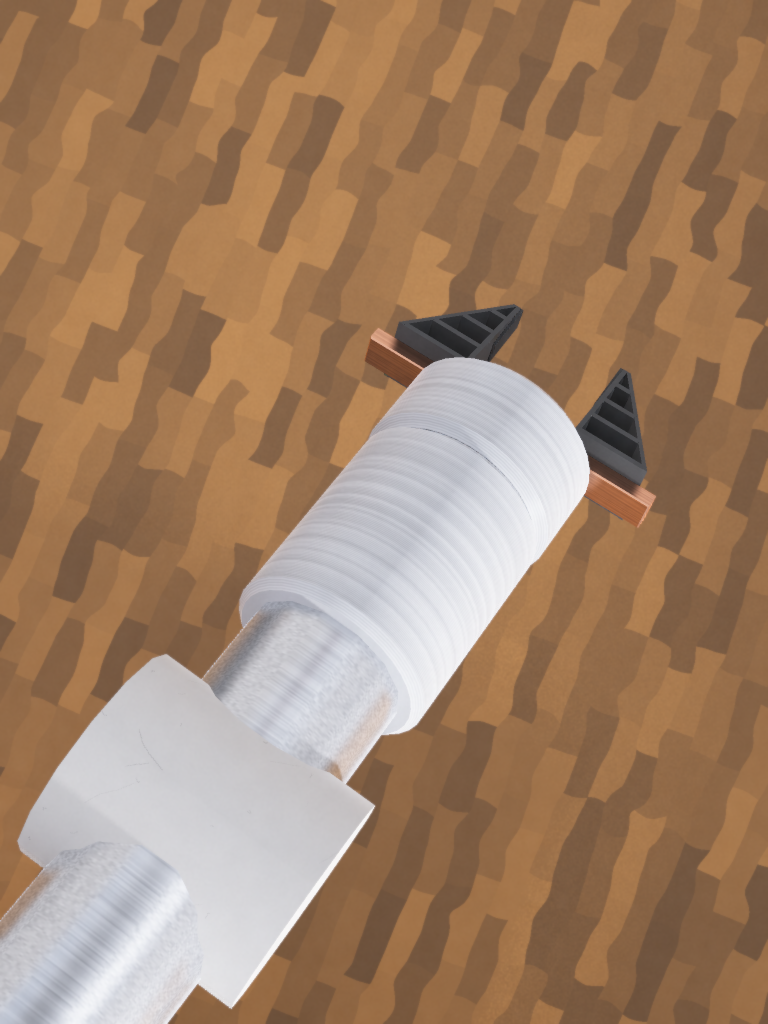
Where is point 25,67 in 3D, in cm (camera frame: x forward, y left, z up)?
(162.5, 31.2, 38.6)

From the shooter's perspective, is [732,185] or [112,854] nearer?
[112,854]

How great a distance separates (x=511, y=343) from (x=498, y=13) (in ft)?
0.98

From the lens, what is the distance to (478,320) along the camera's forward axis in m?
0.68

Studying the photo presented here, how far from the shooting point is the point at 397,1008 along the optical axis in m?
1.48

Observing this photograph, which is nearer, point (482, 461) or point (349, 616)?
point (349, 616)

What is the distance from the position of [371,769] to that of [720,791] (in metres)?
0.28

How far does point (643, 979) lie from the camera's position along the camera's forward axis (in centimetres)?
148.2

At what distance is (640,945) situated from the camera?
4.877 feet

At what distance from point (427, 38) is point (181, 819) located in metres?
1.22

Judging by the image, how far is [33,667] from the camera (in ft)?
5.01

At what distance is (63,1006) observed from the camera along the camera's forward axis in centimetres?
49.8

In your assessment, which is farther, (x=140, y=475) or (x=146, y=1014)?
(x=140, y=475)

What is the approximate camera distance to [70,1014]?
0.50 meters

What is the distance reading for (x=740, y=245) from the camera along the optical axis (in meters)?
1.60

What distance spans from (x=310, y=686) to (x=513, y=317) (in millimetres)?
187

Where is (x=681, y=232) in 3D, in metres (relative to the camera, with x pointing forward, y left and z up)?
(1.598, -0.254, 0.239)

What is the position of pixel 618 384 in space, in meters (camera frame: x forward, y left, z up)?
(0.671, -0.084, 0.046)

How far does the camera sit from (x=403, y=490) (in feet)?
1.96

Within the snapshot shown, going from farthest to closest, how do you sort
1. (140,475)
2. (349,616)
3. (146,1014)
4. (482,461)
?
(140,475) > (482,461) > (349,616) > (146,1014)

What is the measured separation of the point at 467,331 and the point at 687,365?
0.93m

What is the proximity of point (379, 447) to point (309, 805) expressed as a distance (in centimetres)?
13.5

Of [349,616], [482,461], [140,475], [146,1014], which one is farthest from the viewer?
[140,475]
